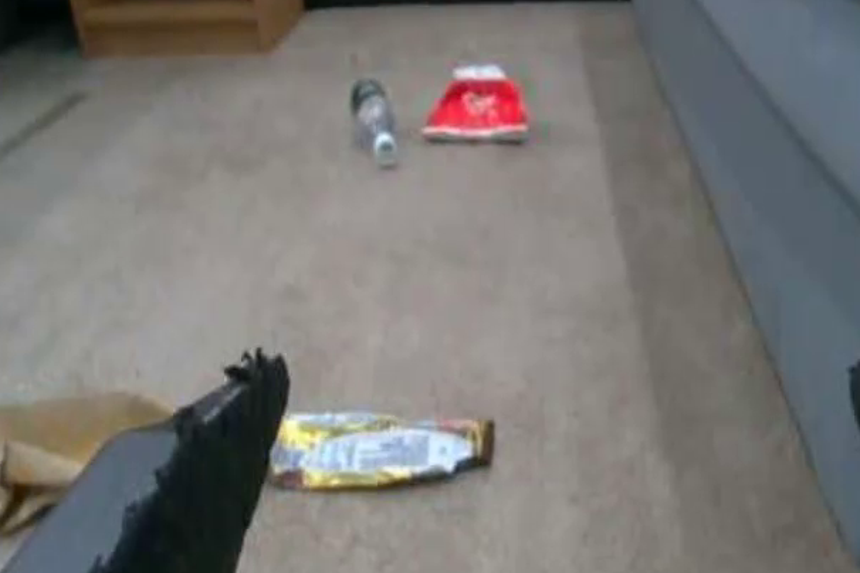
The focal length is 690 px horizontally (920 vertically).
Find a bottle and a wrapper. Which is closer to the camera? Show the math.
Bottle: at (373, 119), depth ≈ 101.6 cm
Wrapper: at (379, 451), depth ≈ 56.7 cm
Compare the depths: 56.7 < 101.6
Answer: wrapper
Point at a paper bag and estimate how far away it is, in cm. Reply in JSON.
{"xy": [44, 451], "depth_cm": 52.2}
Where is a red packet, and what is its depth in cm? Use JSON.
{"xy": [478, 107], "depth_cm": 106.0}
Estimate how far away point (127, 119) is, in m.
1.177
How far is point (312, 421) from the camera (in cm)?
59.7
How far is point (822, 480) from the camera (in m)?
0.541
